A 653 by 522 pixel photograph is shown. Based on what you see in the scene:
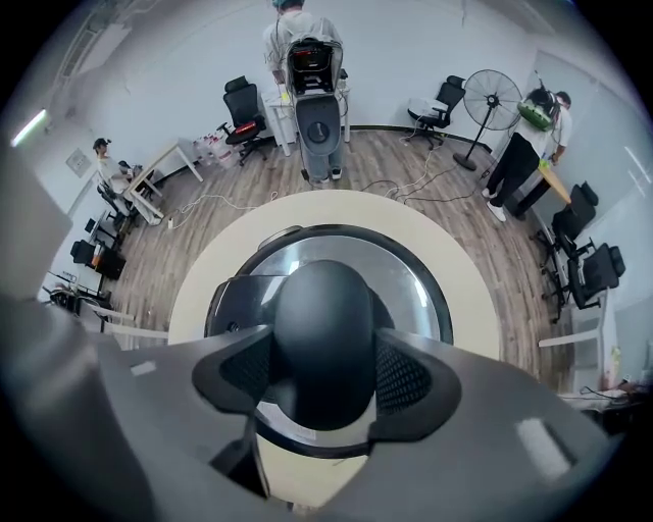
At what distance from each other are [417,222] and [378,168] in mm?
1557

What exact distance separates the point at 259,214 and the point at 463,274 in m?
0.681

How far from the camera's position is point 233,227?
495 mm

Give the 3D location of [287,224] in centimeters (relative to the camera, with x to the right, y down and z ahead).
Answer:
(-12.3, -9.6, 48.0)

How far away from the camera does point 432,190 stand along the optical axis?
144.1cm

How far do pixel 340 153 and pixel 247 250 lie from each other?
1.517 m

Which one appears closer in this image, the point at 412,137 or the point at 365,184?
the point at 365,184

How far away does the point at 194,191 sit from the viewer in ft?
6.455

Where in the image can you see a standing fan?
(490, 102)

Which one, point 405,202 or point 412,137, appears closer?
point 405,202

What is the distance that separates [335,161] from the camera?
4.897ft

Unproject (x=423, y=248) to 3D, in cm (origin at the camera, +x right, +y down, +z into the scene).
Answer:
(28.5, -1.9, 40.1)

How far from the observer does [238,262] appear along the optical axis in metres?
0.433

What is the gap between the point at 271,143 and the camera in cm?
222.8

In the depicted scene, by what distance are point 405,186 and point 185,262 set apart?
2.598 m

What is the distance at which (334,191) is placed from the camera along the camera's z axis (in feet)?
1.740

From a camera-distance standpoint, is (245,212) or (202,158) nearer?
(245,212)

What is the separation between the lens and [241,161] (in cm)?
202.2
